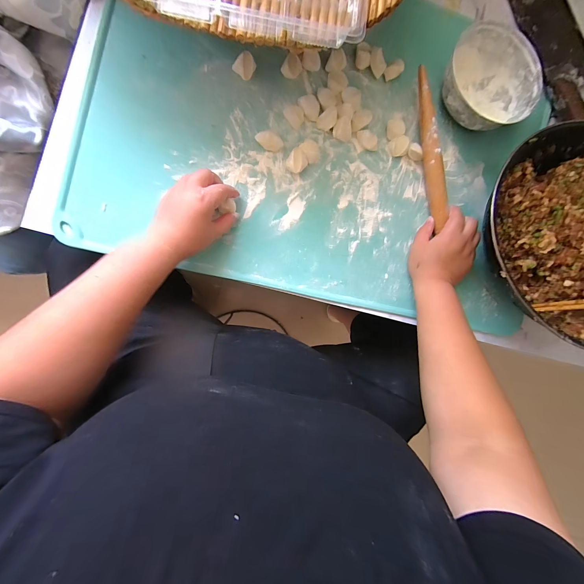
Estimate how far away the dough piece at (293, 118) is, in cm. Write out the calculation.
Edge pixels: (286, 106), (300, 126)
Physical size ≈ 3.6 cm
Size in the image = √((300 - 286)² + (126 - 106)²) = 24 px
Focal length ≈ 270 px
Distance from the camera = focal length × physical size / size in the image = 270 × 3.6 / 24 = 40.5 cm
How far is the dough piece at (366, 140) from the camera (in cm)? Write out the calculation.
Edge pixels: (367, 129), (367, 150)
Physical size ≈ 3.2 cm
Size in the image = 150 - 129 = 21 px
Distance from the camera = focal length × physical size / size in the image = 270 × 3.2 / 21 = 41.1 cm
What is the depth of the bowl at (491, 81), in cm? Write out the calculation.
Edge pixels: (484, 19), (484, 131)
Physical size ≈ 17.0 cm
Size in the image = 131 - 19 = 112 px
Distance from the camera = focal length × physical size / size in the image = 270 × 17.0 / 112 = 41.0 cm
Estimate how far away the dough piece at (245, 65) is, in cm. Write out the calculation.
Edge pixels: (252, 55), (236, 74)
Physical size ≈ 3.3 cm
Size in the image = √((252 - 236)² + (74 - 55)²) = 25 px
Distance from the camera = focal length × physical size / size in the image = 270 × 3.3 / 25 = 35.6 cm
